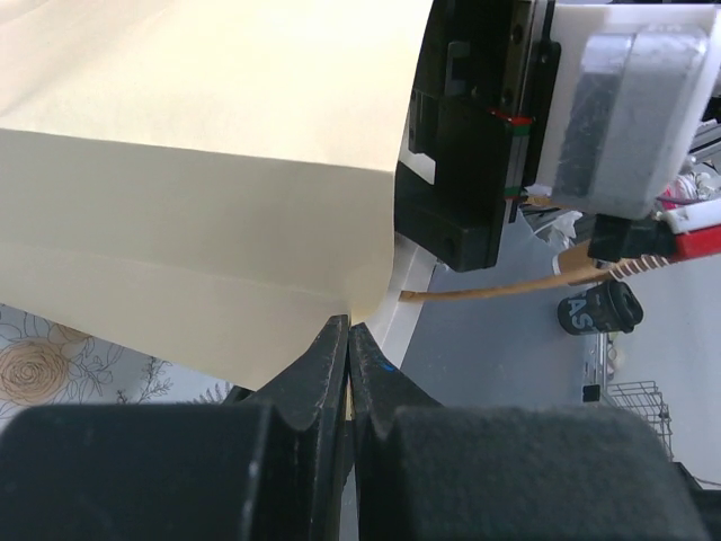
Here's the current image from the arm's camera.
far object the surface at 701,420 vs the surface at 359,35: the surface at 701,420
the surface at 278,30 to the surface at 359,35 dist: 1 in
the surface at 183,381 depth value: 13 in
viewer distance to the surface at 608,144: 4 in
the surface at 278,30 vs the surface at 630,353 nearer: the surface at 278,30
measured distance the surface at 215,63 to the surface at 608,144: 5 in
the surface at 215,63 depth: 6 in
